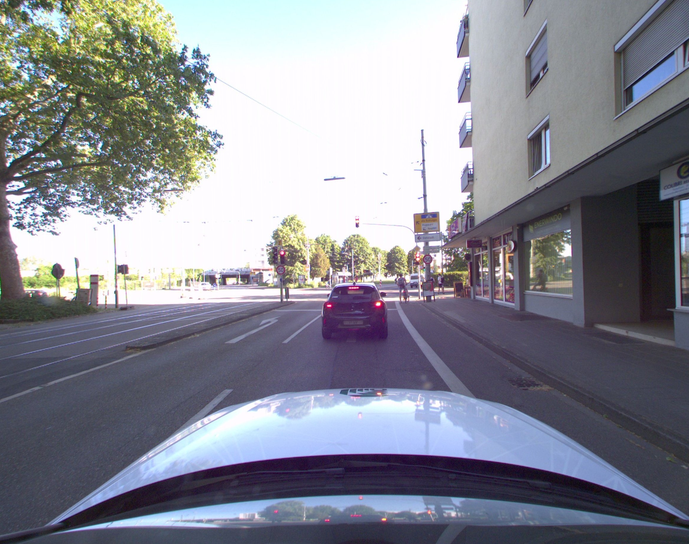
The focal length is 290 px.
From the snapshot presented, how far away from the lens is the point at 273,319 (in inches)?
437

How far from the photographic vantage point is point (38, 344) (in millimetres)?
7790

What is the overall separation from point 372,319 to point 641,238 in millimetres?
6948

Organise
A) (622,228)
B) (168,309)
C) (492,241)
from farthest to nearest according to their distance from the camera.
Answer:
(168,309) → (492,241) → (622,228)

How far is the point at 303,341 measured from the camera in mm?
7147

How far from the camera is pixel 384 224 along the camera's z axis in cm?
2082

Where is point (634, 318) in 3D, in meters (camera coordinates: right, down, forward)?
(7.00, 1.10, 6.51)

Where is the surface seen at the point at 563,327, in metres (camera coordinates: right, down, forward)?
(5.40, 1.35, 6.74)

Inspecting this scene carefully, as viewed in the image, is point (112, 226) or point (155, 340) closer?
point (155, 340)

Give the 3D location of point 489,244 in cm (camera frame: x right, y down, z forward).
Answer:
(694, -129, 1334)

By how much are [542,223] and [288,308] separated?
39.7 ft

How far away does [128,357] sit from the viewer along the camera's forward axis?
5966 millimetres

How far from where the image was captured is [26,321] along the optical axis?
45.1ft

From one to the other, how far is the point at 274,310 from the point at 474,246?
10.2 meters

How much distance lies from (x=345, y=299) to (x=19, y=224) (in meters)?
22.8

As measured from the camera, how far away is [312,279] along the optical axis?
67.0 metres

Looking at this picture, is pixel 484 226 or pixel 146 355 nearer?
pixel 146 355

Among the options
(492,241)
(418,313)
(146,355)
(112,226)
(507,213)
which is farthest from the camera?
(112,226)

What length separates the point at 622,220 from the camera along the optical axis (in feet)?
21.6

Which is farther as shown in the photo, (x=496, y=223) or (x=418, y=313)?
(x=418, y=313)

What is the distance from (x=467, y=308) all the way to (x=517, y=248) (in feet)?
9.75

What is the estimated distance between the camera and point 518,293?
10.3 meters

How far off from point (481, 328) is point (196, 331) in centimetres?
792
